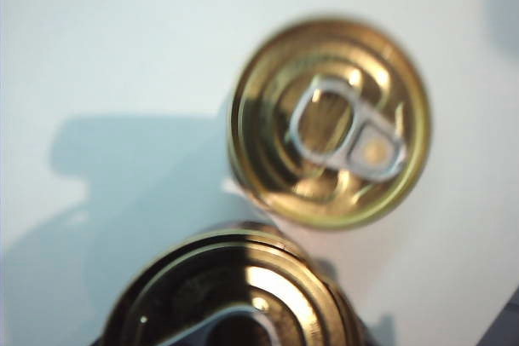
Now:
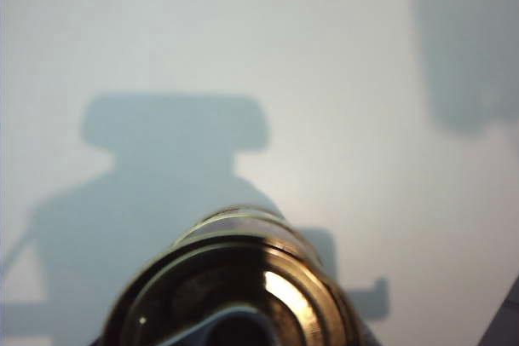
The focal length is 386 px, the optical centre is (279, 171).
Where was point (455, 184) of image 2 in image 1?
[510, 109]
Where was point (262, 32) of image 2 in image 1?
out of view
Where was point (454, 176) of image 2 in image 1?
[510, 102]
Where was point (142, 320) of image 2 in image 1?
on the gripper
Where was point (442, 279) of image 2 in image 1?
[488, 205]
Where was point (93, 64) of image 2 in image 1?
out of view
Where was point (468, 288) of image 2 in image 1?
[513, 219]
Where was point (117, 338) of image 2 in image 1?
on the gripper
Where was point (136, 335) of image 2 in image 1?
on the gripper
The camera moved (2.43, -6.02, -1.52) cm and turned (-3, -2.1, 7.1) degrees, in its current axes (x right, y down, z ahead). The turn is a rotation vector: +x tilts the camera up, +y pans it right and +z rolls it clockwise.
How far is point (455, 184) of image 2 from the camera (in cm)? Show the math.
Same point in image 1: (510, 109)
Lens distortion: small
Without the rotation = (510, 109) rotated by (3, 2.1, -7.1) degrees = (521, 56)
Parallax in y = 56 − 184 = -128 px
Pixels from centre = 56 − 171 = -115 px
Depth = (focal length × move down − pixels from centre × move ahead) / parallax = (386 × (-6.02) − (-115) × (-1.52)) / (-128) = (-2323.72 − 174.8) / (-128) = -2498.52 / (-128) = 19.5 cm
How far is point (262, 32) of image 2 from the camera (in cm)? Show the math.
Same point in image 1: out of view, so can't triangulate
Depth by eye ≈ 19.1 cm
